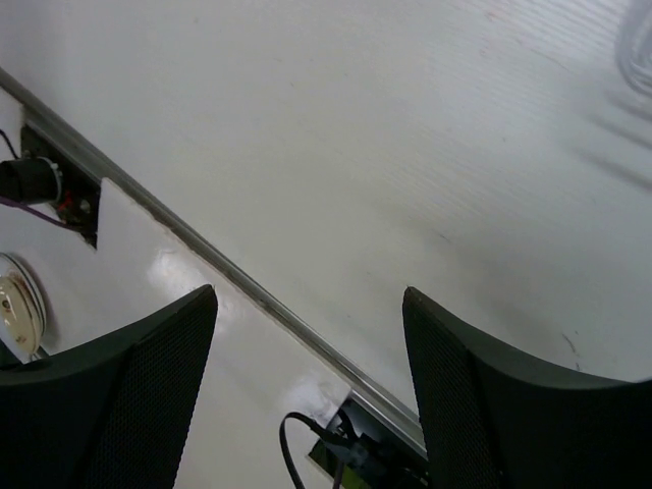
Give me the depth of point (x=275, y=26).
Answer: around 33.1 cm
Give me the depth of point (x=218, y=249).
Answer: around 44.1 cm
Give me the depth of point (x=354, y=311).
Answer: around 36.7 cm
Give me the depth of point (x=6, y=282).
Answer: around 74.6 cm
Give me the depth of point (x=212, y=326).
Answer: around 14.5 cm
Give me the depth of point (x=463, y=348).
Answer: around 8.8 cm
